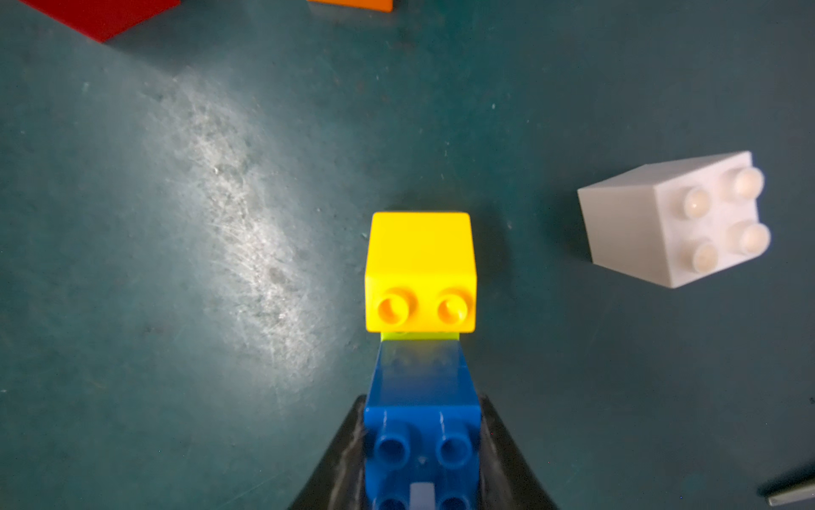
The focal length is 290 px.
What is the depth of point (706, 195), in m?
0.085
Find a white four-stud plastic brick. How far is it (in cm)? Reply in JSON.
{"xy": [670, 221], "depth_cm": 8.9}
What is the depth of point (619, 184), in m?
0.106
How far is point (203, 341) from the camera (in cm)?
12.0
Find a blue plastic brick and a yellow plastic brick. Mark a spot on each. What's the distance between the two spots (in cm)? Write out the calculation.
Blue plastic brick: at (420, 424), depth ≈ 7.7 cm
Yellow plastic brick: at (420, 265), depth ≈ 9.3 cm
Difference across the image ≈ 3.9 cm
Depth difference = 9.3 - 7.7 = 1.6 cm
Straight-line distance = sqrt(difference across the image^2 + depth difference^2) = sqrt(3.9^2 + 1.6^2) = 4.2 cm
